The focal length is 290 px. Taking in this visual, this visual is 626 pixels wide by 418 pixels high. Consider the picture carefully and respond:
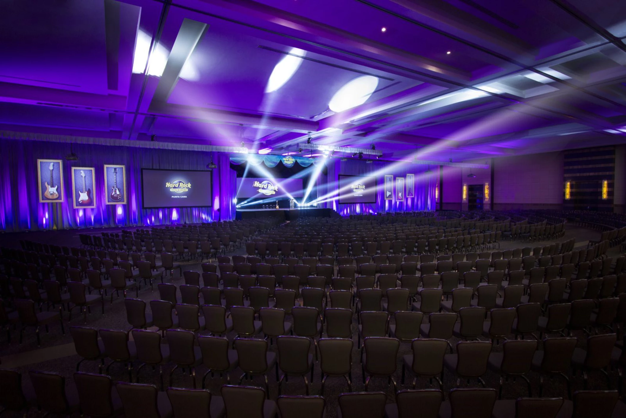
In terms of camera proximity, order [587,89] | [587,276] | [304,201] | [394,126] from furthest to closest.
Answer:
1. [304,201]
2. [394,126]
3. [587,89]
4. [587,276]

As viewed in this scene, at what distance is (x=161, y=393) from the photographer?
2906 mm

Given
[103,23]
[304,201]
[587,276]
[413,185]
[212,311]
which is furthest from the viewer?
[413,185]

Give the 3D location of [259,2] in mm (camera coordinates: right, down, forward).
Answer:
(-887, -3421, 4875)

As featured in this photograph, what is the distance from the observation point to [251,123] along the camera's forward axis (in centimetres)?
1250

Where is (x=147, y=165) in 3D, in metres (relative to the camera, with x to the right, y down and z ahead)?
(-9.69, -2.52, 17.20)

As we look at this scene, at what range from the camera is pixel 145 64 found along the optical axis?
6668 mm

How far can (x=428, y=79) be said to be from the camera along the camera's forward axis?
293 inches

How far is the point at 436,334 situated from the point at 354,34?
5598 mm

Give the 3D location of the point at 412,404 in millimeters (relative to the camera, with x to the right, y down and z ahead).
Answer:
(769, 1506, 2273)

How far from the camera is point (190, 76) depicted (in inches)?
320

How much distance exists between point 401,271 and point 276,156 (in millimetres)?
15180

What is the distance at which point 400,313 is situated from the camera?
3.95 meters

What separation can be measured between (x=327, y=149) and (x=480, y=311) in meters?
13.7

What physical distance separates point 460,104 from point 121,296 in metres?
11.8

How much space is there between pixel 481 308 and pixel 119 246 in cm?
1109

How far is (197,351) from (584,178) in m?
27.0

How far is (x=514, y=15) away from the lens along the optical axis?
5.31 metres

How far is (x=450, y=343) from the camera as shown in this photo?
4449 mm

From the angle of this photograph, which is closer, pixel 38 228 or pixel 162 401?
pixel 162 401

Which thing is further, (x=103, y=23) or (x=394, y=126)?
(x=394, y=126)

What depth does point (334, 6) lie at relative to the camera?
505 centimetres

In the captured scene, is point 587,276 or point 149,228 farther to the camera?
point 149,228
